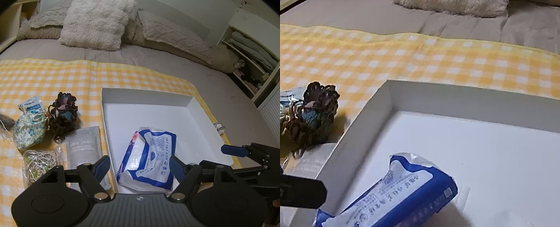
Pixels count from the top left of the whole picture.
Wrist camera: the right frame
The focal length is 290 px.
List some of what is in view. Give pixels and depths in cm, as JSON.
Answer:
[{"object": "white shallow box", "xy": [503, 110], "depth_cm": 36.2}]

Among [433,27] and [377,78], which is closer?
[377,78]

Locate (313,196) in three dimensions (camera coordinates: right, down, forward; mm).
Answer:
(-63, 45, 156)

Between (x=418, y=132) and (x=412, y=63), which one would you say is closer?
(x=418, y=132)

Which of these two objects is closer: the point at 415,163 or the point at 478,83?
the point at 415,163

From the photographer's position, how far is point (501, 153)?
13.04 inches

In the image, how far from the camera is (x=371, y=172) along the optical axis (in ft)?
1.080

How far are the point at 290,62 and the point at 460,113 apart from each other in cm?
41.1

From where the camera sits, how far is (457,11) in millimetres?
713

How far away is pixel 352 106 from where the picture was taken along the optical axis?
0.444 meters

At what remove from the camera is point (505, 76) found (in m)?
0.466

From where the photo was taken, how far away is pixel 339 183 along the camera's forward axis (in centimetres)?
29.9

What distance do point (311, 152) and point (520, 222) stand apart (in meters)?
0.266

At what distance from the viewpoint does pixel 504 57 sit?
20.07 inches

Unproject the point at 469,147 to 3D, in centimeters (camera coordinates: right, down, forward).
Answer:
(6.0, 4.1, 34.4)

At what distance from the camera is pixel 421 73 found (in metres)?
0.498

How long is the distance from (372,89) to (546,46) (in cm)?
36.0

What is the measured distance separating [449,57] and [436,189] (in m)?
0.347
